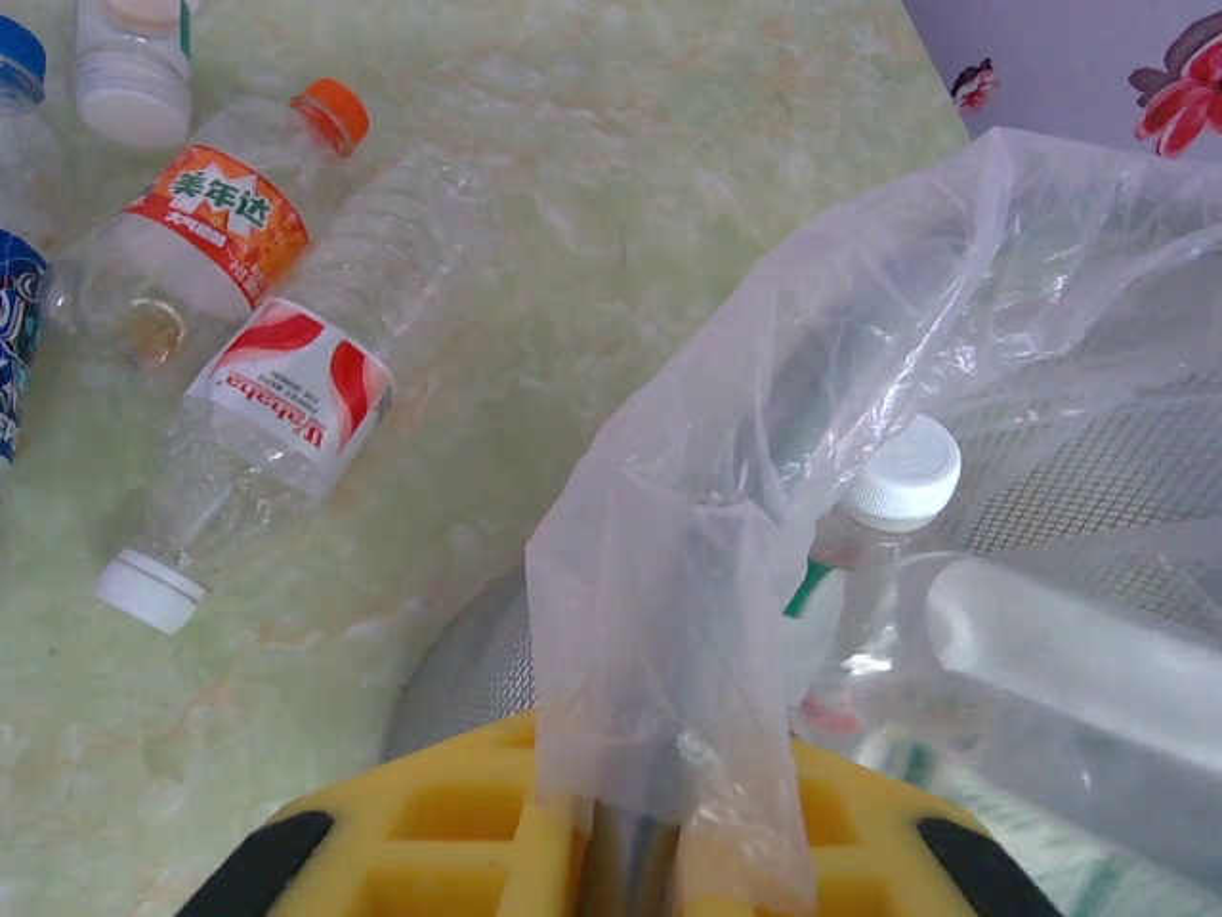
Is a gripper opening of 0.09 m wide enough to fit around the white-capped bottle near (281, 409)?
Yes.
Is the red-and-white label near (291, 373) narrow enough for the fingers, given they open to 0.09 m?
Yes.
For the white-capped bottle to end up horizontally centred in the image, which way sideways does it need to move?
Right.
